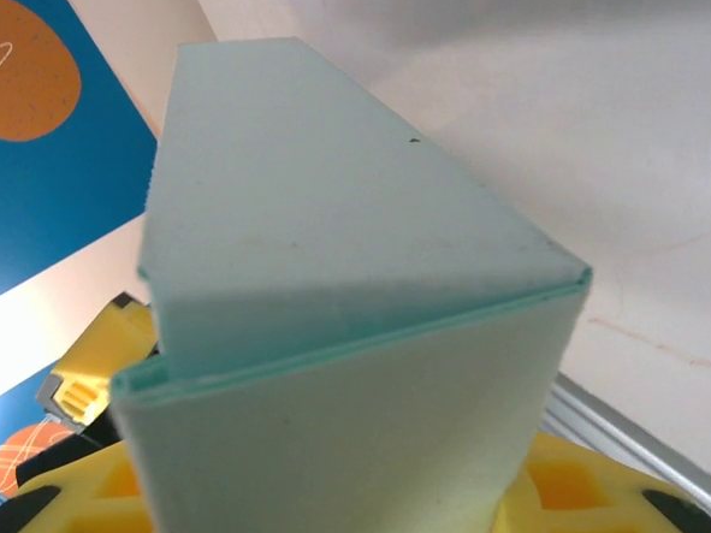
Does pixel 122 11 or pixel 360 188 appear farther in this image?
pixel 122 11

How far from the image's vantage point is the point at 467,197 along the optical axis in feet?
0.207

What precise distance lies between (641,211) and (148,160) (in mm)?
604

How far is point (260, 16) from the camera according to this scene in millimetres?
393

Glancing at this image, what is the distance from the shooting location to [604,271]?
204mm

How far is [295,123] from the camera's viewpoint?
0.086 metres

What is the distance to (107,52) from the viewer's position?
557 mm

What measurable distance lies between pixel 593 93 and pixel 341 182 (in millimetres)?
131

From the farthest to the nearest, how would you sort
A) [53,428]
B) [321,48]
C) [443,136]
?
1. [53,428]
2. [321,48]
3. [443,136]

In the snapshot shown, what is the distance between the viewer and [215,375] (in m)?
0.044

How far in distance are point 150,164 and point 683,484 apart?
63.5cm

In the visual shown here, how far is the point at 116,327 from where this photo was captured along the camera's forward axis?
180mm

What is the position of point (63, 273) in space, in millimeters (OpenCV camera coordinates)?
(-395, 10, 623)

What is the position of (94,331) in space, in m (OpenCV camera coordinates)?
(-0.102, 0.025, 0.181)

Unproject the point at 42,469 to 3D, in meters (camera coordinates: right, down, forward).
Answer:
(-0.185, 0.120, 0.272)

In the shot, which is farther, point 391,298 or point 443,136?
point 443,136

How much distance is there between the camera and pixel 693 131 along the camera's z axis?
137 millimetres

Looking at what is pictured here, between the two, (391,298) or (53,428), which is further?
(53,428)

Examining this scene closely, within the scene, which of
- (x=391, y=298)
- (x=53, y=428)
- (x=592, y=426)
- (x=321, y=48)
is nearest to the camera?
(x=391, y=298)

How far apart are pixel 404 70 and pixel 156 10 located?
0.465 m

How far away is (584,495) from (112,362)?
6.43 inches

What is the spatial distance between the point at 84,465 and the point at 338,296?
0.050 m

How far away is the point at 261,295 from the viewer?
45 mm
